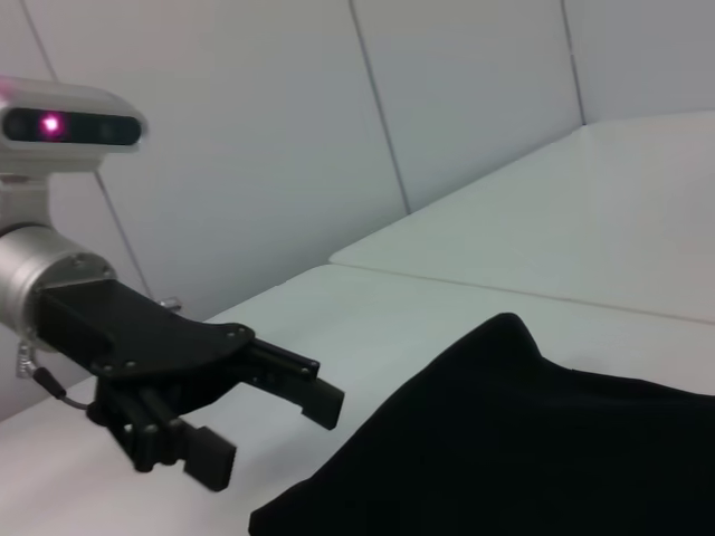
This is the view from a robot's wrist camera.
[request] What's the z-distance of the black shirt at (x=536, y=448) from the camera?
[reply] about 377 millimeters
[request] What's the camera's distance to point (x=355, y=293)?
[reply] about 742 millimeters
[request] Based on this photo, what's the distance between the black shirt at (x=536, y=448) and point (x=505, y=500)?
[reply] about 39 millimeters
